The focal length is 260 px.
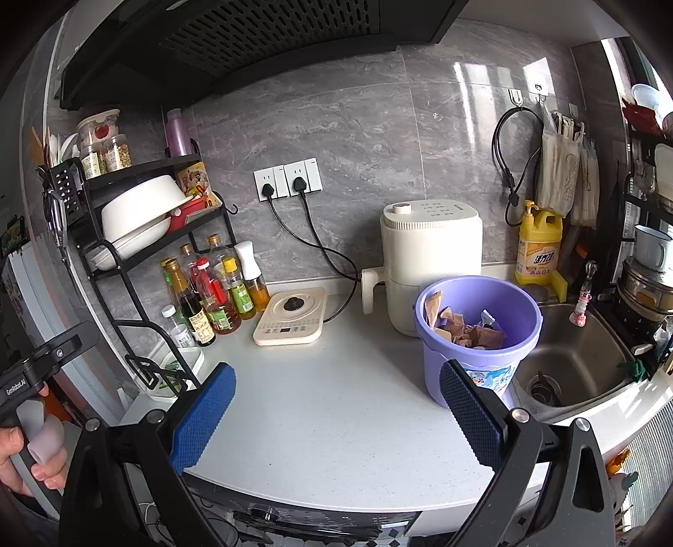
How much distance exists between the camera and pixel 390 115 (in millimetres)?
508

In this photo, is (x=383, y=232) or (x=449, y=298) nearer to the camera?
(x=449, y=298)

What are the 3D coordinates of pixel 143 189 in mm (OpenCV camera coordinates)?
(-342, -176, 337)

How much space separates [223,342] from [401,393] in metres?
0.47

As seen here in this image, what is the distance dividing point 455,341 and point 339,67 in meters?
0.65

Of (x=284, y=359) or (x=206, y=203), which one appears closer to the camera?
(x=284, y=359)

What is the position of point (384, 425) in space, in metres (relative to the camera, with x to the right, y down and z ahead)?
(0.077, 0.220, 0.370)

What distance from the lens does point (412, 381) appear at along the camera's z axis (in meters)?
0.44

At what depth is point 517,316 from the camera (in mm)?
341

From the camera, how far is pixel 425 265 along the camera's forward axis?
17.43 inches

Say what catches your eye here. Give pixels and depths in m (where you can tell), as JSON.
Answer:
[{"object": "cream air fryer", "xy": [429, 260], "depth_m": 0.437}, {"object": "flat cream cooker", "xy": [290, 315], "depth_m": 0.650}, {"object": "pale bench", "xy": [337, 420], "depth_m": 0.395}, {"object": "purple bucket", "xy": [475, 366], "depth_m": 0.269}, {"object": "sauce bottles", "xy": [214, 294], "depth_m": 0.627}, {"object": "steel sink", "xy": [580, 362]}]

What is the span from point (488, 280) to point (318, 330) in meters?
0.38

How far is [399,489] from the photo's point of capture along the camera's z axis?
0.881ft

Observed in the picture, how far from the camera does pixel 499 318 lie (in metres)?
0.38

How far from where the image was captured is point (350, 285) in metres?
0.74

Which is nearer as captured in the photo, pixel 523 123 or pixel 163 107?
pixel 523 123

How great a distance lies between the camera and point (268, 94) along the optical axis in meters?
0.51

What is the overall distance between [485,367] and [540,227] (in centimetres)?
49.4
